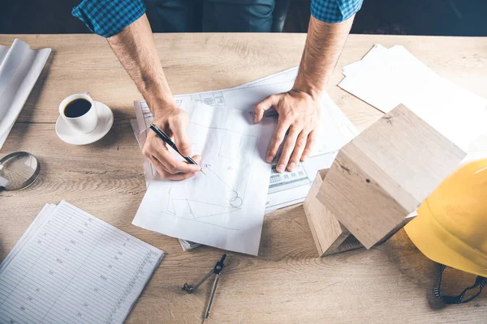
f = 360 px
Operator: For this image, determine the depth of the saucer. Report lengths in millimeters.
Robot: 847 millimetres.
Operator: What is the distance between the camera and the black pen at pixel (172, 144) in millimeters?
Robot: 813 millimetres.
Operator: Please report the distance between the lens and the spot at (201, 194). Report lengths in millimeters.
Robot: 775 millimetres.
